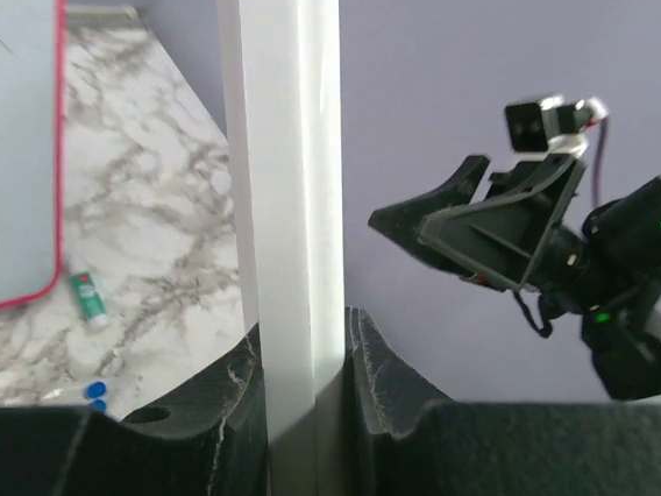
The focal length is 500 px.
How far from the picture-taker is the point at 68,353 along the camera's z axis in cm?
48.6

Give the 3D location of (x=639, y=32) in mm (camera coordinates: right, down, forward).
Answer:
(360, -251, 574)

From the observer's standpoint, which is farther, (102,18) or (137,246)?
(102,18)

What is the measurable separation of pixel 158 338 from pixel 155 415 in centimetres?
52.7

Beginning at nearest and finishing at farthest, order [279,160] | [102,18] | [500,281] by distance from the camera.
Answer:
[279,160]
[500,281]
[102,18]

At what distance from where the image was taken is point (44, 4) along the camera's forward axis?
14.97 inches

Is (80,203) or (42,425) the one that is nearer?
(42,425)

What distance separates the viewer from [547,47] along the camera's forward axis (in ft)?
2.032

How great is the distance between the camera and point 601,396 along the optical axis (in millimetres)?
757

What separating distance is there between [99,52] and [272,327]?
740 millimetres

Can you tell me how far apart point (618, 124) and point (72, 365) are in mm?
675

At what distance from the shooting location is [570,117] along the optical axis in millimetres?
375

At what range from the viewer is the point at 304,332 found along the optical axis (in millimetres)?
93

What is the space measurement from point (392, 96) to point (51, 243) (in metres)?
0.482

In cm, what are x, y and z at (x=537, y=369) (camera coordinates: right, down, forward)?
(32.8, 19.3, 78.6)

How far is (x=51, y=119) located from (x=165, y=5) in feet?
1.671

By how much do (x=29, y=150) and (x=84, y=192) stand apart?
17.9 centimetres

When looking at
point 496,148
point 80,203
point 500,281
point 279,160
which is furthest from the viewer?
point 496,148

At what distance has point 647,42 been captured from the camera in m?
0.575

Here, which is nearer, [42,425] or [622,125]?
[42,425]

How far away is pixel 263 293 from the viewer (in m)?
0.092

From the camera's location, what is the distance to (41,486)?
0.031 metres

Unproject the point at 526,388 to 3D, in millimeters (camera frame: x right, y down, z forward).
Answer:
(319, 228, 807)
